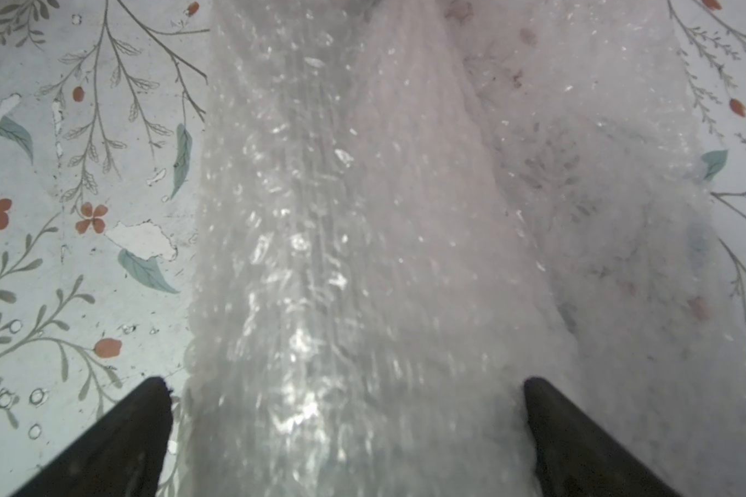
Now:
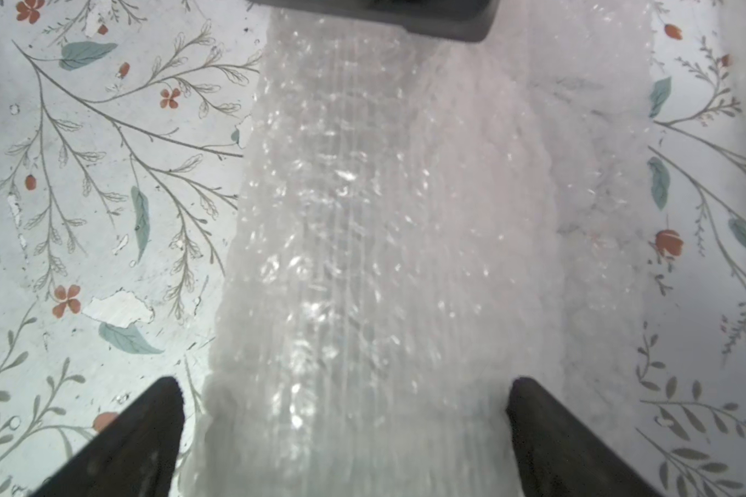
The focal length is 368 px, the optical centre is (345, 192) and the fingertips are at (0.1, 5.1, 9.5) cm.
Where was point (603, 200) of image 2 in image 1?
[639, 254]
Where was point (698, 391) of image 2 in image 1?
[701, 462]
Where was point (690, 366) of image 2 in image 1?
[699, 435]
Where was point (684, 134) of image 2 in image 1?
[731, 208]
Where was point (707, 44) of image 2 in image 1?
out of view
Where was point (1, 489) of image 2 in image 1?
out of view
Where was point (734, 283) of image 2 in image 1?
out of view
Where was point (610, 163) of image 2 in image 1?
[655, 219]
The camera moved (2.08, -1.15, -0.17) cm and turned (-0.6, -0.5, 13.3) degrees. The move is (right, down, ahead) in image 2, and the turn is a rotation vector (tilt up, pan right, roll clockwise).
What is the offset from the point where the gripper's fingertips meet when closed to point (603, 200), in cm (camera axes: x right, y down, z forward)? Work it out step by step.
Match in image 1: (639, 254)
Lens distortion: small
Without the rotation = (639, 254) rotated by (0.6, 0.5, -13.3) degrees = (650, 180)
Disparity in x = 650 - 603 = 47 px
Pixels from centre = 650 - 345 = 305 px
Depth = (focal length · move right - pixels from centre · move ahead) / disparity = (368 · 2.08 - 305 · (-0.17)) / 47 = (765.44 - (-51.85)) / 47 = 817.29 / 47 = 17.4 cm
Right of the camera = (x - centre x) · depth / focal length = (603 - 345) · 17.4 / 368 = 12.2 cm
Down from the camera = (y - centre y) · depth / focal length = (200 - 192) · 17.4 / 368 = 0.4 cm
Offset = (right, down, depth) - fingertips = (12.2, 0.4, 17.4) - (0.1, 5.1, 9.5) = (12.1, -4.7, 7.9) cm
Between the fingers? no
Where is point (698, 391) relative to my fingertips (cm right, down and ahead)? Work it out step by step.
Match in image 1: (701, 462)
Lens distortion: small
Without the rotation = (701, 462) rotated by (0.6, 0.5, -13.3) degrees = (757, 369)
Disparity in x = 757 - 698 = 59 px
Pixels from centre = 757 - 345 = 412 px
Depth = (focal length · move right - pixels from centre · move ahead) / disparity = (368 · 2.08 - 412 · (-0.17)) / 59 = (765.44 - (-70.04)) / 59 = 835.48 / 59 = 14.2 cm
Right of the camera ≈ 13.6 cm
Down from the camera ≈ 7.2 cm
Offset = (right, down, depth) - fingertips = (13.6, 7.2, 14.2) - (0.1, 5.1, 9.5) = (13.5, 2.1, 4.7) cm
Between the fingers? no
